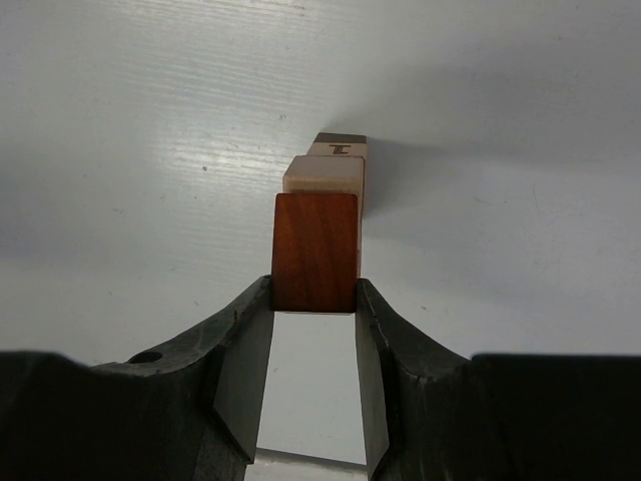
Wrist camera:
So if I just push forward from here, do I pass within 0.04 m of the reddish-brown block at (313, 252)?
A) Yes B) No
A
